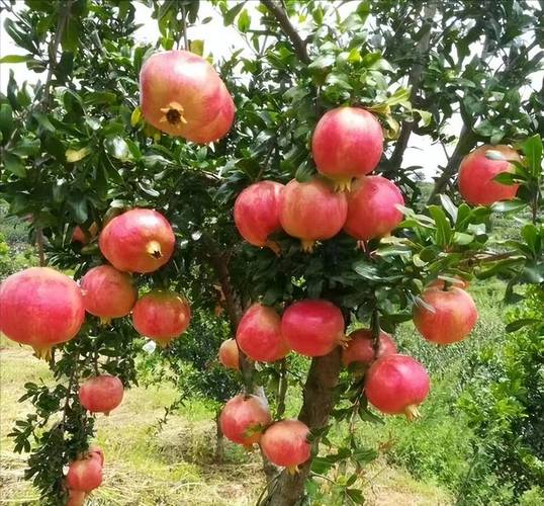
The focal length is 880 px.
How wide must the gripper open to fit around the red pomegranate seen at (185, 97)?
Options: 41.5 cm | 20.9 cm | 5.3 cm | 10.5 cm
Answer: 10.5 cm
Can you tell how far the red pomegranate seen at (185, 97) is from the camera?
Options: 19.9 cm | 41.3 cm | 85.4 cm
Answer: 85.4 cm
